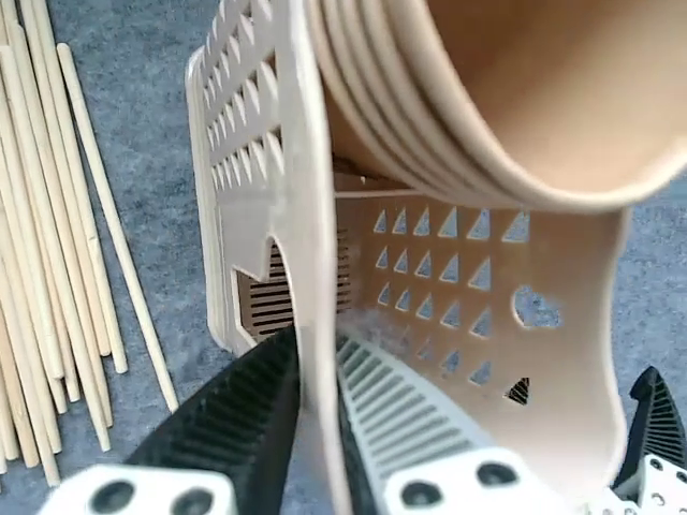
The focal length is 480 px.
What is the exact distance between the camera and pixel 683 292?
0.311 metres

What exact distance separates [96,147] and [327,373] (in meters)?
0.193

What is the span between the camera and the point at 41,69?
22.5 cm

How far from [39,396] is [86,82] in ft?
0.513

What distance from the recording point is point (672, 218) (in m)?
0.304

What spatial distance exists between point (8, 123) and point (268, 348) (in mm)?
190

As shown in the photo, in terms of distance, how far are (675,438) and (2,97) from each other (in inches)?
13.26

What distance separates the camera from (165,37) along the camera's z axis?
0.787 feet

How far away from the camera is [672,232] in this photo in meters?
0.305

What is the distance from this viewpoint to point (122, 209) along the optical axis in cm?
24.5

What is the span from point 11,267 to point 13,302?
0.017m

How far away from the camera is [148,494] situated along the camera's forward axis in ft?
0.235

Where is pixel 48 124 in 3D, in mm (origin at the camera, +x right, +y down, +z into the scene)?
(-138, -62, 228)

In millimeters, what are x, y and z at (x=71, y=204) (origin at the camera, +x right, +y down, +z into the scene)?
(-130, -26, 234)

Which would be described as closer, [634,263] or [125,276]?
[125,276]

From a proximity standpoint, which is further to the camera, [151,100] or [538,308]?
[538,308]

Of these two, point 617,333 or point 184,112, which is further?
point 617,333

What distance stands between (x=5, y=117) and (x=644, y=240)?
1.165 feet

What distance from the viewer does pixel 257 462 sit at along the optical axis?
0.084 meters

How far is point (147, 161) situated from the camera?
24.5 centimetres

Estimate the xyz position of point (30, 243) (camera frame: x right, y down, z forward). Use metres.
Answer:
(-0.148, -0.007, 0.231)
